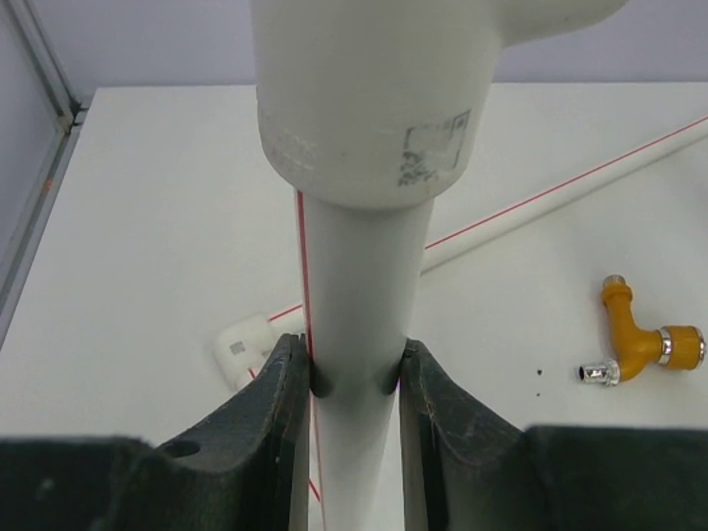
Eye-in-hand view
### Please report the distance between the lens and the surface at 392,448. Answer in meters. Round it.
About 0.40m

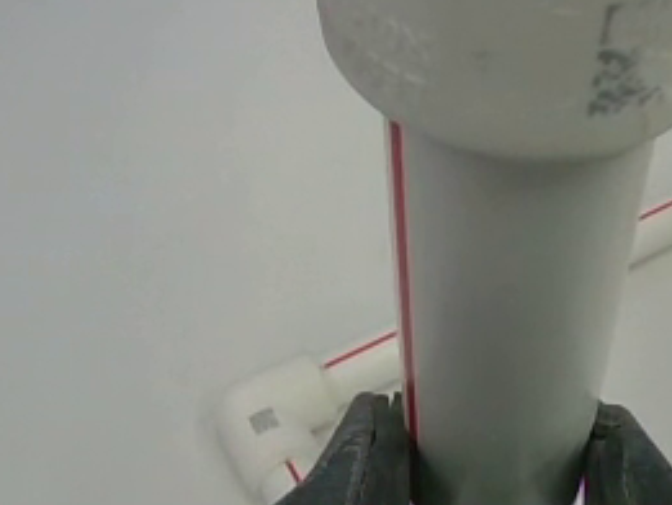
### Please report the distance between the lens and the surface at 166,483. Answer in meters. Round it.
About 0.45m

